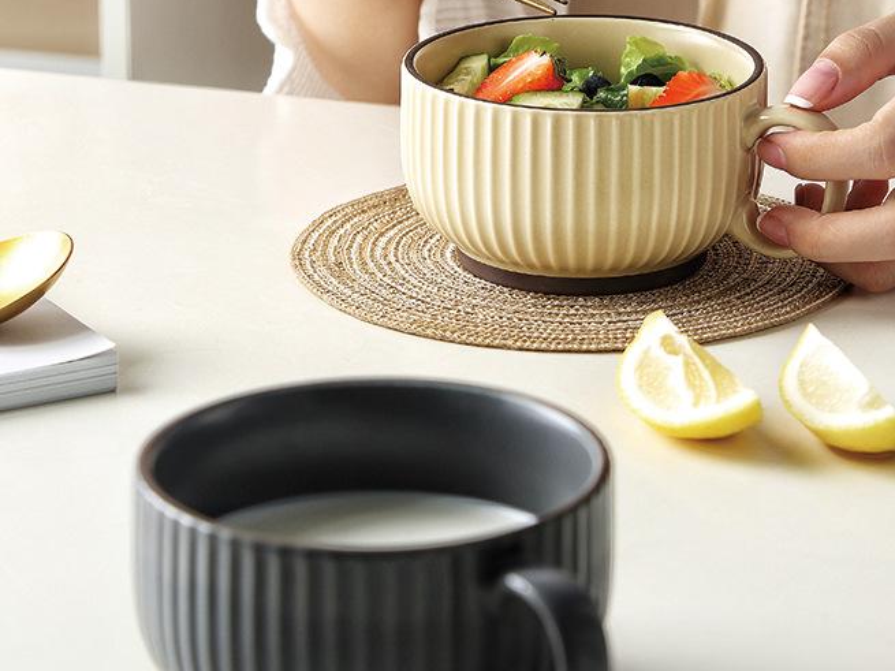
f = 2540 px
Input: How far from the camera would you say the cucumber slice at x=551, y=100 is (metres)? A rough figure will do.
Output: Roughly 0.82 m from the viewpoint.
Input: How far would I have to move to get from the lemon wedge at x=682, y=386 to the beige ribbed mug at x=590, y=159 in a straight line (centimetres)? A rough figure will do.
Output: About 9 cm, straight-line.
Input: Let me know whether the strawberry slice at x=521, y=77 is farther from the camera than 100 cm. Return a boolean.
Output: false
